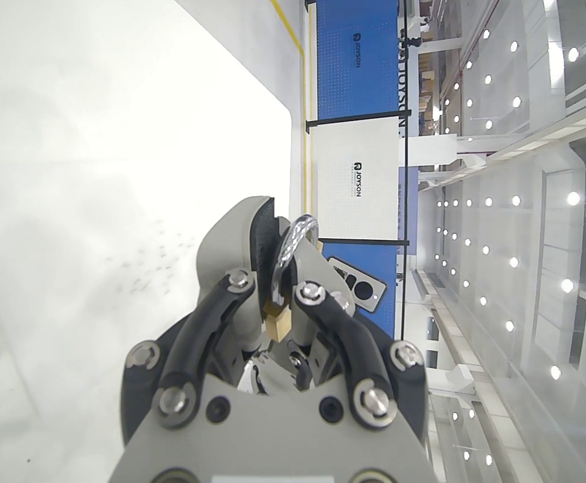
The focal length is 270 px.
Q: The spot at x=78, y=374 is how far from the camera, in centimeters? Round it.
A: 22 cm
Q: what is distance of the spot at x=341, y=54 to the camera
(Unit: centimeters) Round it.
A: 288 cm
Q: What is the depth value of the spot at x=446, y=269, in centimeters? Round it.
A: 742 cm
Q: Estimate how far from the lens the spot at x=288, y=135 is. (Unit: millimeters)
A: 665 mm
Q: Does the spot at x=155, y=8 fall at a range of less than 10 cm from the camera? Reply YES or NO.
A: NO
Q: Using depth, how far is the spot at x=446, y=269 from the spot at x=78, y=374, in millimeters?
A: 8456 mm
